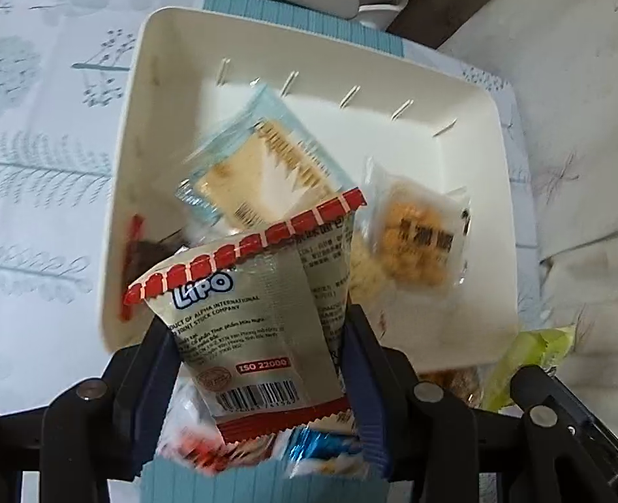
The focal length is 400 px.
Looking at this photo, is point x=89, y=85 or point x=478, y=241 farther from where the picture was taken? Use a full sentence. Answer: In terms of distance to the camera, between point x=89, y=85 and point x=478, y=241 the larger belongs to point x=478, y=241.
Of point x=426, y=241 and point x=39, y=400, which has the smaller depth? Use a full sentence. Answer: In the depth comparison of point x=426, y=241 and point x=39, y=400, the closer one is point x=39, y=400.
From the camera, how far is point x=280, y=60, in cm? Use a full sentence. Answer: The scene depth at point x=280, y=60 is 30cm.
